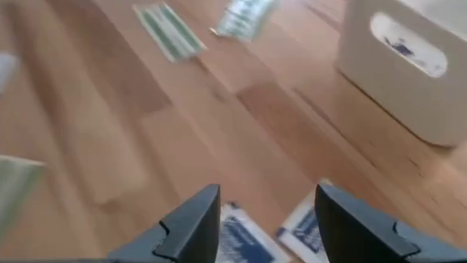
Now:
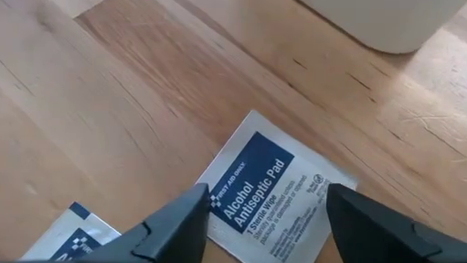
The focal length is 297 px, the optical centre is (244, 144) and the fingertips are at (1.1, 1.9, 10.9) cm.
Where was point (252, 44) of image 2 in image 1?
[342, 127]
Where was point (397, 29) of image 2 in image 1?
[440, 125]
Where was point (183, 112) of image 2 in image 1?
[295, 162]
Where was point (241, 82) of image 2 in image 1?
[333, 150]
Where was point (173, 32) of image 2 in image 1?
[292, 112]
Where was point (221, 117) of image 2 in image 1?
[318, 169]
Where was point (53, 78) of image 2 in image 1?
[222, 129]
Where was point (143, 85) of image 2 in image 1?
[273, 143]
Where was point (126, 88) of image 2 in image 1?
[263, 142]
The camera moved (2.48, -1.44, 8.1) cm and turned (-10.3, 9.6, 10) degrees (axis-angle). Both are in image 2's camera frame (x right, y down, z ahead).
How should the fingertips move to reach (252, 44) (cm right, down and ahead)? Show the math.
Same point in image 1: (342, 127)
Lens distortion: small
Without the rotation = (342, 127) rotated by (10.3, -9.6, -10) degrees = (283, 62)
Shift in x = 283 - 252 = 31 px
Pixels from centre = 283 - 244 = 39 px
Depth = (focal length * move right - pixels from centre * move ahead) / shift = (297 * 2.48 - 39 * 8.1) / 31 = (736.56 - 315.9) / 31 = 420.66 / 31 = 13.6 cm
Right of the camera = (x - centre x) * depth / focal length = (252 - 244) * 13.6 / 297 = 0.4 cm
Down from the camera = (y - centre y) * depth / focal length = (44 - 144) * 13.6 / 297 = -4.6 cm
From the fingertips = (right, down, depth) - fingertips = (0.4, -4.6, 13.6) - (1.1, 1.9, 10.9) = (-0.7, -6.5, 2.7) cm
Would closing now pinch that exact spot? no
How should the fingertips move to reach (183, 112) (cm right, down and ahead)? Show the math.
Same point in image 1: (295, 162)
Lens distortion: small
Without the rotation = (295, 162) rotated by (10.3, -9.6, -10) degrees = (243, 104)
Shift in x = 243 - 183 = 60 px
Pixels from centre = 243 - 244 = -1 px
Depth = (focal length * move right - pixels from centre * move ahead) / shift = (297 * 2.48 - (-1) * 8.1) / 60 = (736.56 - (-8.1)) / 60 = 744.66 / 60 = 12.4 cm
Right of the camera = (x - centre x) * depth / focal length = (183 - 244) * 12.4 / 297 = -2.5 cm
Down from the camera = (y - centre y) * depth / focal length = (112 - 144) * 12.4 / 297 = -1.3 cm
From the fingertips = (right, down, depth) - fingertips = (-2.5, -1.3, 12.4) - (1.1, 1.9, 10.9) = (-3.6, -3.2, 1.5) cm
Would closing now pinch that exact spot? no
